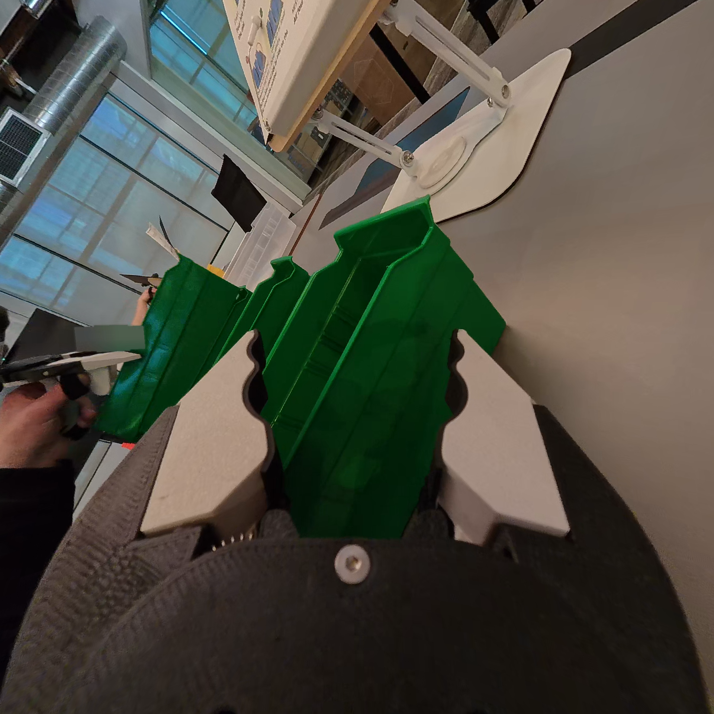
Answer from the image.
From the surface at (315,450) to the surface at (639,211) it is 212 mm.
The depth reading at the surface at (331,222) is 648 mm.
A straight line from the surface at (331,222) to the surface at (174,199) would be 5218 mm long.
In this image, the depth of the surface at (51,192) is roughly 3878 mm.
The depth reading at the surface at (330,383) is 129 mm.
